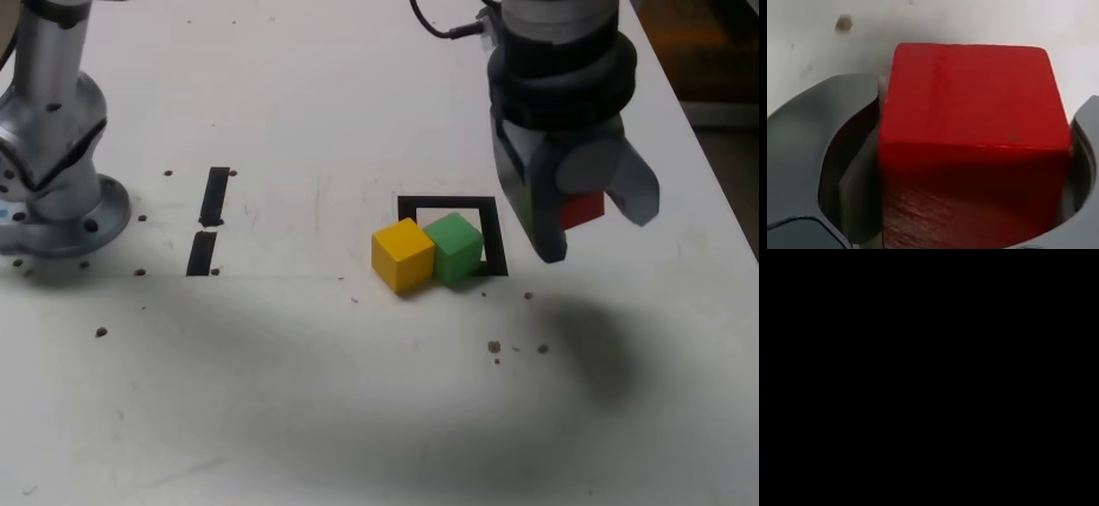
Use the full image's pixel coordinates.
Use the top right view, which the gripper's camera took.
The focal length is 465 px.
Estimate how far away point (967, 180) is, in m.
0.097
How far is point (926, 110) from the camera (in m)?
0.100
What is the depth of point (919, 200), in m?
0.103
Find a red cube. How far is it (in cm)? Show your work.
Location: (969, 143)
Edges: (878, 147), (1070, 153)
Size in the image = √((1070 - 878)² + (153 - 147)²) = 192 px
Physical size ≈ 3.8 cm
Distance from the camera = focal length · physical size / size in the image = 465 · 3.8 / 192 = 9.2 cm
